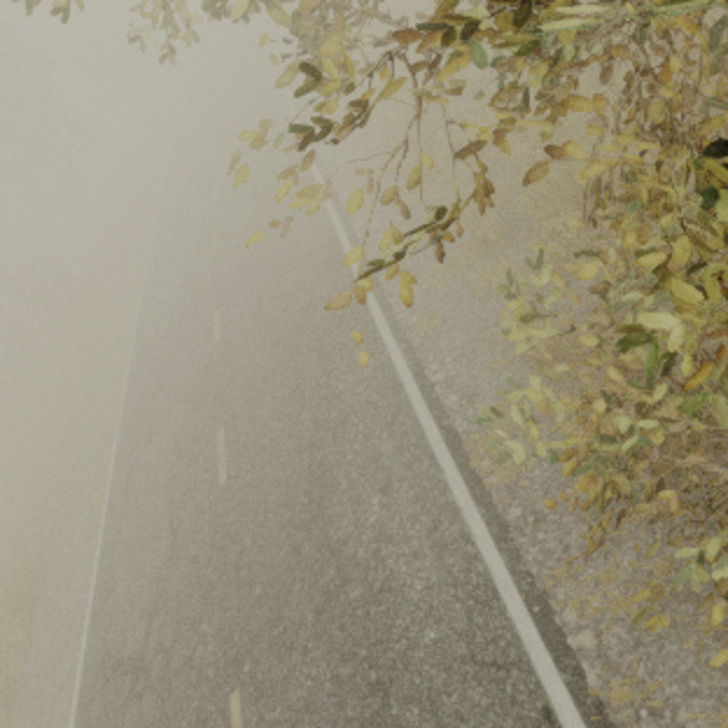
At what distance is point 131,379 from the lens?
19.4 meters

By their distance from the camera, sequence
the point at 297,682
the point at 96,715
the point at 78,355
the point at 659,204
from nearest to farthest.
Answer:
the point at 659,204
the point at 297,682
the point at 96,715
the point at 78,355

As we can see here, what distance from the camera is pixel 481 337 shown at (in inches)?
433

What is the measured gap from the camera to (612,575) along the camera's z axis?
7187mm

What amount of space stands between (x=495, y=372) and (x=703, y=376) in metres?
7.18

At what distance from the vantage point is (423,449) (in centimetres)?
993

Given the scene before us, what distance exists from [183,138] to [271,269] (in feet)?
75.5

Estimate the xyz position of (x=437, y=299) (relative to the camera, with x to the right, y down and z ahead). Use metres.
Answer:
(1.07, -1.01, 12.39)

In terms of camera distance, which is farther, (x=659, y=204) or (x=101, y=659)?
(x=101, y=659)

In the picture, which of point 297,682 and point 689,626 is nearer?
point 689,626

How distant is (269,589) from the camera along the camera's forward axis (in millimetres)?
9852

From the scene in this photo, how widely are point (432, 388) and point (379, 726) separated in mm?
4794

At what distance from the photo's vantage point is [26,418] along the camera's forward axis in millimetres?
24347

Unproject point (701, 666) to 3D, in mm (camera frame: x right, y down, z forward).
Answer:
(2599, 2411, 6375)

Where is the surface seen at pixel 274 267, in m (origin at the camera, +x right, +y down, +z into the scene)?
(-2.19, -2.24, 17.36)

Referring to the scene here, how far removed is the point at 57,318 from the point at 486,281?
24.6m

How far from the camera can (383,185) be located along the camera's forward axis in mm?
16647

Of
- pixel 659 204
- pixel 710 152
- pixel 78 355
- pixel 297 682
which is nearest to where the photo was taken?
pixel 710 152

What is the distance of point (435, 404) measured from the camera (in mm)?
10517

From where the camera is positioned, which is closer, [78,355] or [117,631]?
[117,631]

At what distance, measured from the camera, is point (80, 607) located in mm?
13421

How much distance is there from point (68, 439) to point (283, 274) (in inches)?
339
